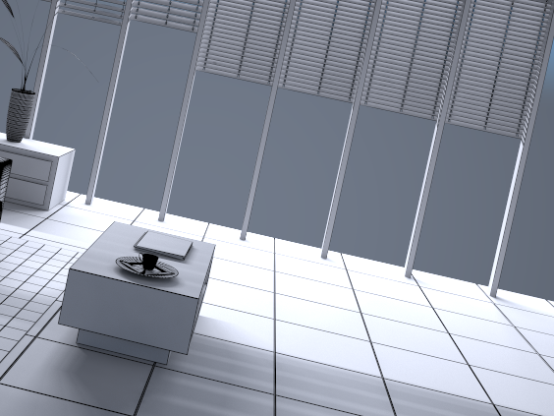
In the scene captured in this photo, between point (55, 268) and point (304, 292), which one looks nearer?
point (55, 268)

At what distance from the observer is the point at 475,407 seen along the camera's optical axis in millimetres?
4928

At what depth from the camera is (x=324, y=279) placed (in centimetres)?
688

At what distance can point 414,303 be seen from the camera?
6820 mm

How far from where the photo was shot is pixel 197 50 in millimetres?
7309

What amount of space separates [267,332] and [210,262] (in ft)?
1.94

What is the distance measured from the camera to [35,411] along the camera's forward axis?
3599mm

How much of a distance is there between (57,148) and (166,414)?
12.9ft

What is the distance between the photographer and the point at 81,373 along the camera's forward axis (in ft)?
13.4

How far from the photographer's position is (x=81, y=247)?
6141 millimetres

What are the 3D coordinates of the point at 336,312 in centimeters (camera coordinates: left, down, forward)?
(-39, 69, 608)

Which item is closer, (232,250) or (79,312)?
(79,312)

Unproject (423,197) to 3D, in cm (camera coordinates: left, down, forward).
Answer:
(-123, -11, 753)

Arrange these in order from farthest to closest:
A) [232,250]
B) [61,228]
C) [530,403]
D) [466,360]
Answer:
[232,250] → [61,228] → [466,360] → [530,403]

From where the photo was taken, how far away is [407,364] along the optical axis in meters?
5.35

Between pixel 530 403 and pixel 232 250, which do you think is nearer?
pixel 530 403

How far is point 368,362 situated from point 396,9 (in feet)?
11.1

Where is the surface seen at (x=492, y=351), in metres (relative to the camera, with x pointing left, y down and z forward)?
(-1.40, 0.91, 6.05)

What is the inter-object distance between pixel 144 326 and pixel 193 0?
388 centimetres

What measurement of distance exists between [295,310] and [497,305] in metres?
2.24

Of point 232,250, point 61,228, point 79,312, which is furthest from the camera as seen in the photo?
point 232,250

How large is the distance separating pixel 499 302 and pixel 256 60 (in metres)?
2.83

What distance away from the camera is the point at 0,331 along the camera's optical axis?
4.30m
